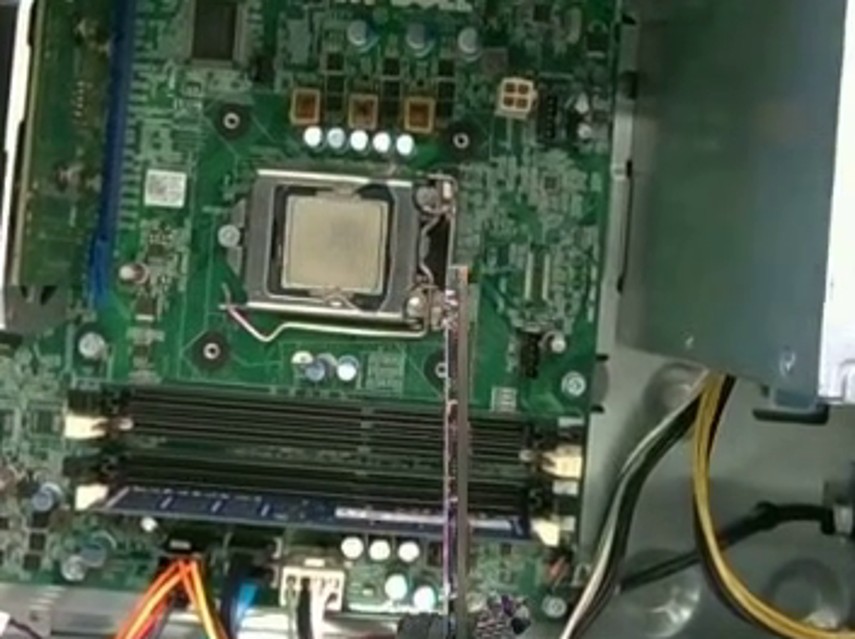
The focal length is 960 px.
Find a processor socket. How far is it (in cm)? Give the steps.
Location: (337, 245)
Edges: (245, 242), (448, 251)
Apparent size = sqrt((448 - 245)^2 + (251 - 242)^2) = 203 px
Real size ≈ 6.5 cm
Depth = focal length * real size / apparent size = 960 * 6.5 / 203 = 30.7 cm
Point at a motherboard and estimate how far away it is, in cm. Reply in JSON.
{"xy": [197, 129], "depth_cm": 31.2}
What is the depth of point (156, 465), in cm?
30.5
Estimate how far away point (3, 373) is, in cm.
30.9
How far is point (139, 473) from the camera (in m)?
0.302
